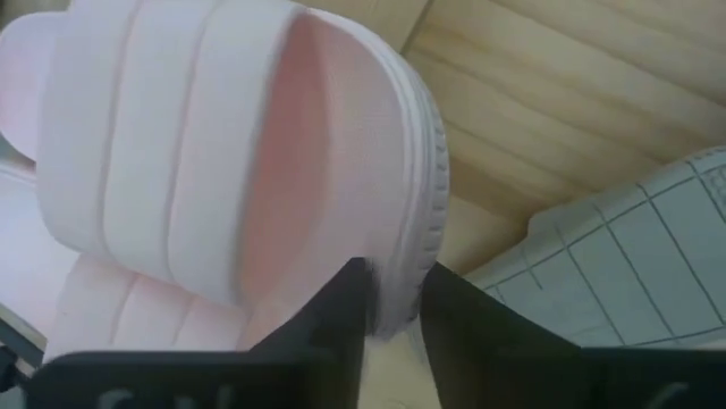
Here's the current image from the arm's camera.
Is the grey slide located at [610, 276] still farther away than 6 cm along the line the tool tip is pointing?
yes
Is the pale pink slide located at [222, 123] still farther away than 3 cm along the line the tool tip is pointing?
no
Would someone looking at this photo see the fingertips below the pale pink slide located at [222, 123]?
Yes.
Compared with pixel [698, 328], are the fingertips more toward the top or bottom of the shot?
The fingertips are nearer the top of the shot than pixel [698, 328].
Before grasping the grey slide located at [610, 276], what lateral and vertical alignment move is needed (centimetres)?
About 14.1 cm right and 6.1 cm down.
